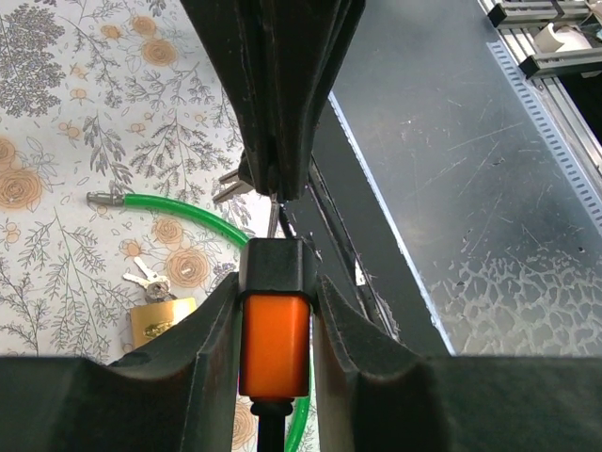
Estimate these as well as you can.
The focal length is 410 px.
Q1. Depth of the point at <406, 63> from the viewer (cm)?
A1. about 59.8 centimetres

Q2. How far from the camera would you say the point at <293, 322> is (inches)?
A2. about 4.1 inches

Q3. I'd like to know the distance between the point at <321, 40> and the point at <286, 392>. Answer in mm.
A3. about 88 millimetres

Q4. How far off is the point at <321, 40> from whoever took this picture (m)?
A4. about 0.103 metres

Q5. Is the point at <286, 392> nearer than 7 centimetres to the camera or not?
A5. no

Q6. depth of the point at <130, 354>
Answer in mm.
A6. about 75 millimetres

